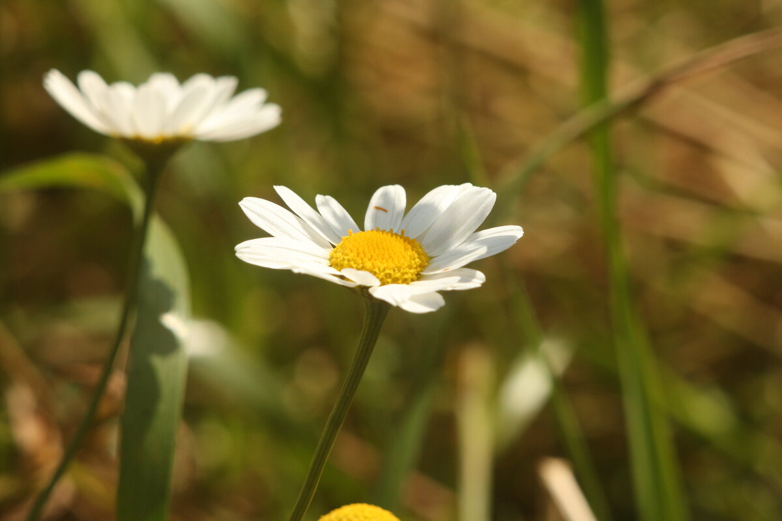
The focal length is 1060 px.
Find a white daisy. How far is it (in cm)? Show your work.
Pixel: (384, 242)
Edge pixels: (238, 245), (511, 245)
Size in pixels = 511 − 238 = 273 px
Physical size ≈ 3.0 cm
Depth = focal length × physical size / size in pixels = 1060 × 3.0 / 273 = 11.6 cm
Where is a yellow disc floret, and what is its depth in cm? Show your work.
Pixel: (380, 255)
Edge pixels: (332, 250), (429, 262)
Size in pixels = √((429 − 332)² + (262 − 250)²) = 98 px
Physical size ≈ 1.1 cm
Depth = focal length × physical size / size in pixels = 1060 × 1.1 / 98 = 11.9 cm
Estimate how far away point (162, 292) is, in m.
0.145
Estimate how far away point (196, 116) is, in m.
0.146
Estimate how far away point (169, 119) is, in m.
0.142
